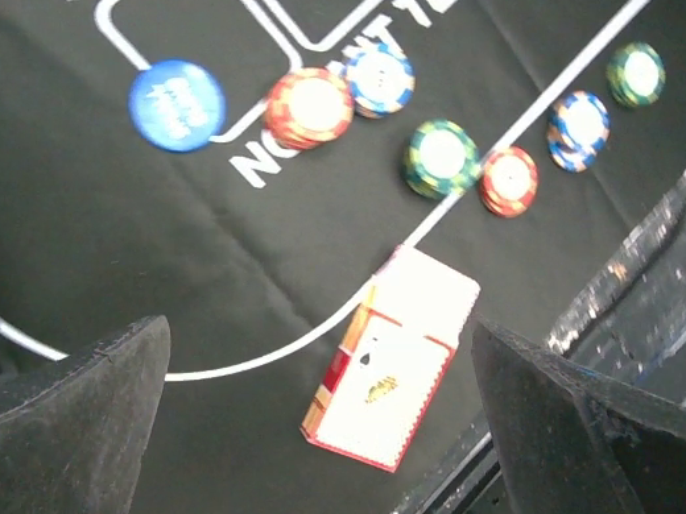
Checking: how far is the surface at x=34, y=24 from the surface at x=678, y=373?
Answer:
roughly 0.523 meters
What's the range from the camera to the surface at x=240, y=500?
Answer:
Depth: 0.322 meters.
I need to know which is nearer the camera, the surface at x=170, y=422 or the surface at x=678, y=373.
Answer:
The closer one is the surface at x=170, y=422.
